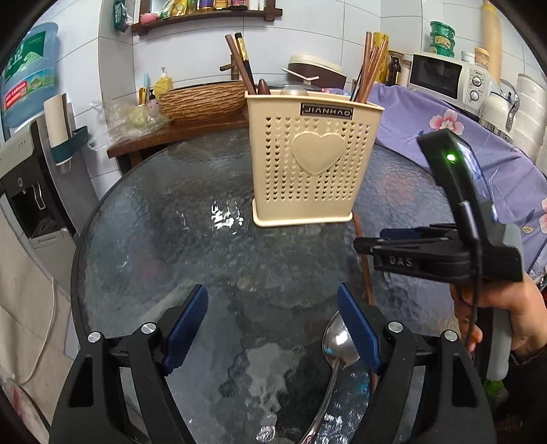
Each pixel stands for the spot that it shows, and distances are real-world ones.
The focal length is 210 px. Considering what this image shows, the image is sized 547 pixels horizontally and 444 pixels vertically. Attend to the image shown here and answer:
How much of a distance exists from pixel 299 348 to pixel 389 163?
47.6 centimetres

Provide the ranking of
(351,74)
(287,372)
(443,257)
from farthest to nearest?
(351,74)
(287,372)
(443,257)

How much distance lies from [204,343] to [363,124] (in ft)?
0.835

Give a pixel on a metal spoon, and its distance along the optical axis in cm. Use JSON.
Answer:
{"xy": [337, 348], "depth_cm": 14.8}

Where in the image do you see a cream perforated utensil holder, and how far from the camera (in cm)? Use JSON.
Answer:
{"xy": [313, 161], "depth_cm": 20.6}

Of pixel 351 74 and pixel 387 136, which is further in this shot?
pixel 351 74

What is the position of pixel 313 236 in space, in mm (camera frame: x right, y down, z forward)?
(49, 8, 253)

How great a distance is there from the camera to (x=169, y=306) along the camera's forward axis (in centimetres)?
17.7

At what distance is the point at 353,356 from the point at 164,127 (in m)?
0.878

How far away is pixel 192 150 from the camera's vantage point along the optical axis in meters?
0.475

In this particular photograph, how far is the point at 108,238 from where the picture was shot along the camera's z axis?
0.790 feet

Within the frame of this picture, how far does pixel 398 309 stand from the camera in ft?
0.575

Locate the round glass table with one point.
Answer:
[171, 239]

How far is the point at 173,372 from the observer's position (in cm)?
13.0

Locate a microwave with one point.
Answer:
[448, 77]

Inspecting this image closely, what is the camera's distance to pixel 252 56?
83.5 cm

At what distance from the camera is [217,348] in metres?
0.151

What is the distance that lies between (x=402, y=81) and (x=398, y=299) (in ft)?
3.851

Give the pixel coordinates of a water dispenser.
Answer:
(31,137)

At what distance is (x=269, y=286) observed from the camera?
0.658ft

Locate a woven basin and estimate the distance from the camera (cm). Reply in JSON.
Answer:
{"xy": [202, 101], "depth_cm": 60.6}

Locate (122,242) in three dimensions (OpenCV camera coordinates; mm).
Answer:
(-210, 18, 236)

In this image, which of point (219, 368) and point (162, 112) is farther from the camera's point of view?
point (162, 112)
